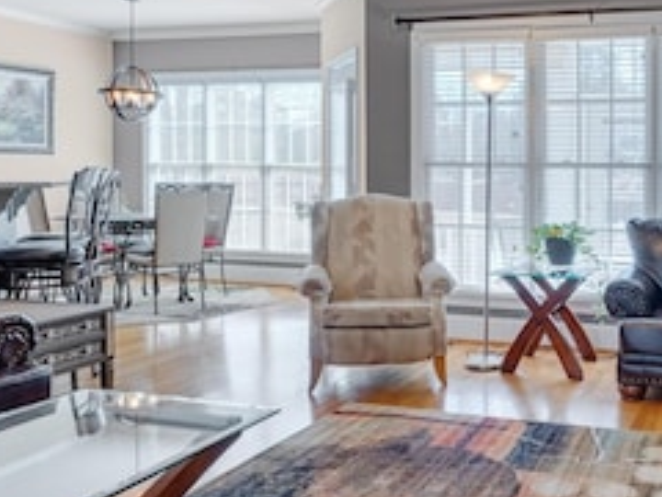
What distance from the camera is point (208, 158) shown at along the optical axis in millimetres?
8874

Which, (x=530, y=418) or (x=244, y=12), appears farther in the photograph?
(x=244, y=12)

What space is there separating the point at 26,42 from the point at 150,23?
3.64 feet

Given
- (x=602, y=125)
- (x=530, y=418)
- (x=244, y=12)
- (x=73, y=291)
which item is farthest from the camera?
(x=244, y=12)

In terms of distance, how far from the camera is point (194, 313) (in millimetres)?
6854

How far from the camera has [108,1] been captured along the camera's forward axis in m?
7.44

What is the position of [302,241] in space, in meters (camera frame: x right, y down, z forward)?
(-0.21, -0.09, 8.34)

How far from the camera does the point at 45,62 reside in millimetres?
8534

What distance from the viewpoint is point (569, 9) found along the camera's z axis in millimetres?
4785

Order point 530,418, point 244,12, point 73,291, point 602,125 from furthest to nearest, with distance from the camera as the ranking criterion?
point 244,12
point 73,291
point 602,125
point 530,418

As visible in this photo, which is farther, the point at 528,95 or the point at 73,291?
the point at 73,291

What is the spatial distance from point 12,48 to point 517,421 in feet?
21.6

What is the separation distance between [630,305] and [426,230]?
1.31m

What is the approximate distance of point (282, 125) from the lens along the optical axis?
8.42 m

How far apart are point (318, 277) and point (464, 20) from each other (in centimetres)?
215

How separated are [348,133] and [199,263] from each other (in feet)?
5.56

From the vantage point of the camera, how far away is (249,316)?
6665mm

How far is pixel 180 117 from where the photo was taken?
8946 millimetres

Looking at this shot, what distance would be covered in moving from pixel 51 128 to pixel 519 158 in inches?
208

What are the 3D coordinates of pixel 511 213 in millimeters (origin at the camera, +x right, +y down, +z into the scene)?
(1268, -241, 5246)

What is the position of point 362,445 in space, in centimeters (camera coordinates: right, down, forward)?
(17, 82, 341)

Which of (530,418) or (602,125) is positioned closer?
(530,418)

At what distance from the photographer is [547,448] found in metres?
3.20
